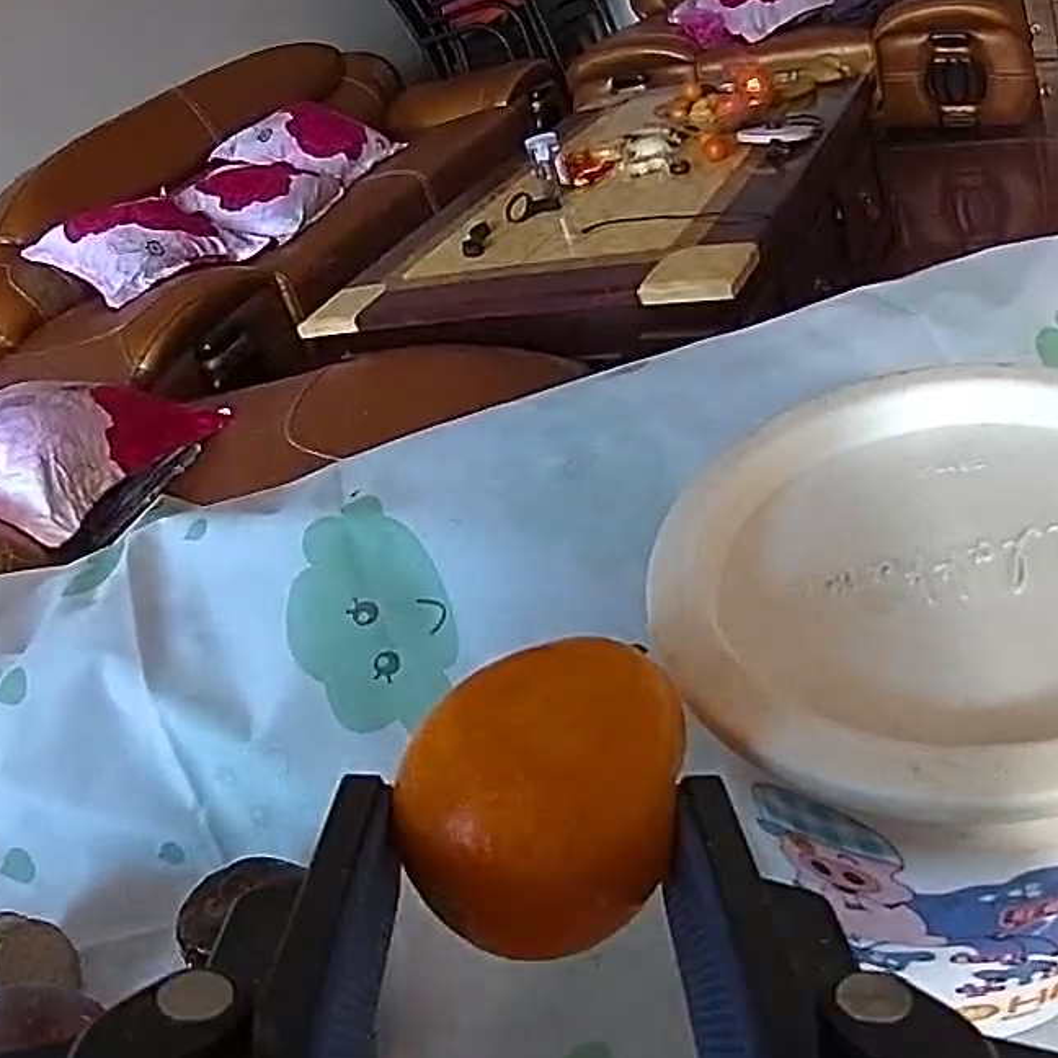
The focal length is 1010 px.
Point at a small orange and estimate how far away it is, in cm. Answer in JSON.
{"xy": [533, 789], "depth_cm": 10.9}
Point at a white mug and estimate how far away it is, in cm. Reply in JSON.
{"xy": [986, 611], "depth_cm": 13.3}
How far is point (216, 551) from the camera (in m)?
0.28
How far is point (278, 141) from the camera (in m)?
2.78
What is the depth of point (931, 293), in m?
0.27
